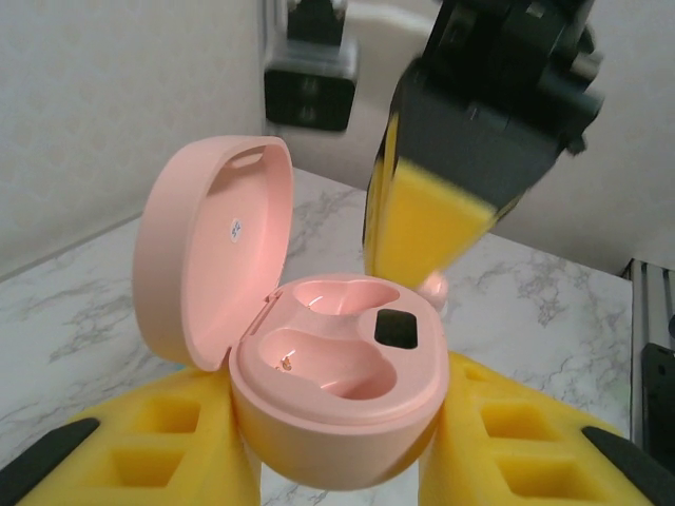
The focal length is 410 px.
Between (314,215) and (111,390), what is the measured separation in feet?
1.355

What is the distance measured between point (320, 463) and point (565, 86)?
0.483 ft

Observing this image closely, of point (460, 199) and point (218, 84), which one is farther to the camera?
point (218, 84)

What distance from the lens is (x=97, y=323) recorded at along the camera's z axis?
47.8cm

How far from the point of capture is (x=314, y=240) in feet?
2.131

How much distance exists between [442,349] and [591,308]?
1.910 feet

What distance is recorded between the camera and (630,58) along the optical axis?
558 millimetres

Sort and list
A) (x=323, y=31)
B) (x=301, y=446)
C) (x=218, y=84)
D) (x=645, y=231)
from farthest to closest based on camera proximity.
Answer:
(x=218, y=84), (x=645, y=231), (x=323, y=31), (x=301, y=446)

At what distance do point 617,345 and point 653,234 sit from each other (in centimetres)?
24.8

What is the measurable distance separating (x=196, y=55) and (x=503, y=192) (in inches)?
27.90

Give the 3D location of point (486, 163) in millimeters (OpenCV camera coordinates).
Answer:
(51, -29, 137)

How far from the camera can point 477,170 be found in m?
0.135

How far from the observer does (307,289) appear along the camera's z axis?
107mm

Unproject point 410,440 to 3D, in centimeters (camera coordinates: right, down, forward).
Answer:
(1.3, 3.3, 7.2)

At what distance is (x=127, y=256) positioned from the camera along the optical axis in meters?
0.583

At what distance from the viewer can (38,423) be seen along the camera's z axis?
1.227ft

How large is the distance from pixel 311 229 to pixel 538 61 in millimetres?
547

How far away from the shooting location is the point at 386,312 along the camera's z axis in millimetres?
96

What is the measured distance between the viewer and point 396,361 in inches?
3.15

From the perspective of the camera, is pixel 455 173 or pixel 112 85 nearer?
pixel 455 173

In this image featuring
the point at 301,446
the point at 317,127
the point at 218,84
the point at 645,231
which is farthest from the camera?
the point at 218,84

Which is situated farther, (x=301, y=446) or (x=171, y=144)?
(x=171, y=144)

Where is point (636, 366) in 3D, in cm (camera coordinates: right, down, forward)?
(35.3, 13.3, 47.9)
